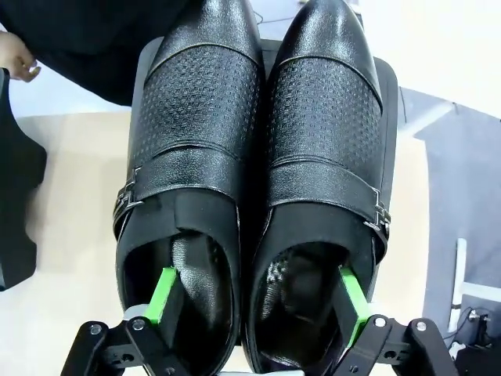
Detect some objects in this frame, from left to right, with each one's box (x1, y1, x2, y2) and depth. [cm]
1. black plastic part: [0, 69, 47, 291]; 25.4 cm
2. black plastic part: [61, 316, 189, 376]; 7.7 cm
3. black plastic part: [331, 315, 459, 376]; 7.8 cm

